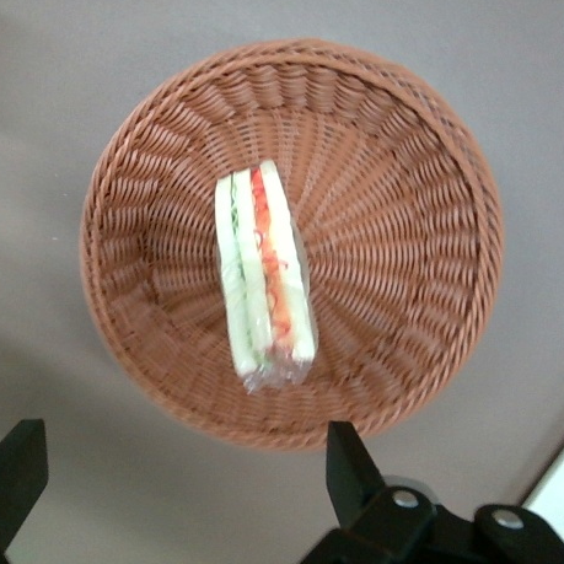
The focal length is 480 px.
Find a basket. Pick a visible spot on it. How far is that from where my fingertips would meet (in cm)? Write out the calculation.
Where the fingertips would meet: at (190, 428), depth ≈ 16.3 cm
Basket: at (390, 189), depth ≈ 35.0 cm
Forward = object depth - fingertip depth = 35.0 - 16.3 = 18.7 cm
Right of the fingertips ≈ 13.3 cm
Down from the fingertips ≈ -11.5 cm
Total distance = √(forward² + right² + down²) = √(18.7² + 13.3² + (-11.5)²) = 25.7 cm
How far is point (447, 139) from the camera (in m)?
0.298
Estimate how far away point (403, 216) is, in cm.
35.5
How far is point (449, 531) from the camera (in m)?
0.100
